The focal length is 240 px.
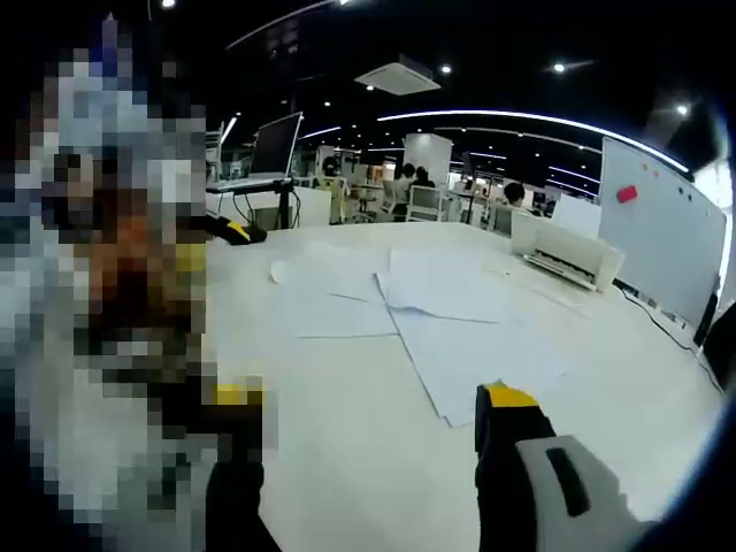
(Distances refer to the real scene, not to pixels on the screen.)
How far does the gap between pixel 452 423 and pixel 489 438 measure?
11.0cm

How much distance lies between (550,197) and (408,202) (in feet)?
14.160

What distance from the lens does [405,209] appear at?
350.4cm

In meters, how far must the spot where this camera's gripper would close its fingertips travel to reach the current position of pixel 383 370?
0.090

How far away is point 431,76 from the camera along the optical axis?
2376 mm

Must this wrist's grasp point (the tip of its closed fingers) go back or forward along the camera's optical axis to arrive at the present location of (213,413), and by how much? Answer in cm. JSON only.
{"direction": "back", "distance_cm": 6.4}

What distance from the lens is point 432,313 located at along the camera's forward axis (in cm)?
31.6

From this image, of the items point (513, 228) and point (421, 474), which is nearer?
point (421, 474)

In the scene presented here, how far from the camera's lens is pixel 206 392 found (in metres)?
0.072

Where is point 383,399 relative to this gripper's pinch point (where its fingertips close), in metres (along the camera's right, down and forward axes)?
(0.001, 0.043, 0.053)

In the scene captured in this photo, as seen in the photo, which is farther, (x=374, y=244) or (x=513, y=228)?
(x=513, y=228)

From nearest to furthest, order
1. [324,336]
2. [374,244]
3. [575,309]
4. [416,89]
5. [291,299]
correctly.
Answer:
[324,336]
[291,299]
[575,309]
[374,244]
[416,89]

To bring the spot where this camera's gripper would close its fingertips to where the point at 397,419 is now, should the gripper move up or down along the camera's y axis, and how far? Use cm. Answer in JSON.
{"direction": "down", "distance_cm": 5.2}

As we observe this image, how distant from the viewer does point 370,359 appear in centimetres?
22.6

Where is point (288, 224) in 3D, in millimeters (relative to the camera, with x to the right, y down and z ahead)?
(-344, -232, 971)

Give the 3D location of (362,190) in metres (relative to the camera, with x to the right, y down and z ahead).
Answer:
(-0.126, -1.825, 4.721)

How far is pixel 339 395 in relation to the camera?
18.1 centimetres

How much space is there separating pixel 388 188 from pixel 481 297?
148.71 inches

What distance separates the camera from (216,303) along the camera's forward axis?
28.0 centimetres

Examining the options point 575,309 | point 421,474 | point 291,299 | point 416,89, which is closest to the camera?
point 421,474

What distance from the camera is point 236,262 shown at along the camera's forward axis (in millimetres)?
414

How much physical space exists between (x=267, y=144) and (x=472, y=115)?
4.889m

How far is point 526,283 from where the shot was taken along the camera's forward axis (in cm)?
47.2

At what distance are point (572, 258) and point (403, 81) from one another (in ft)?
11.026

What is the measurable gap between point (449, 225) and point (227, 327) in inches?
39.02

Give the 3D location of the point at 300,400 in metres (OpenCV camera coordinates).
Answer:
(-0.054, 0.097, 0.170)
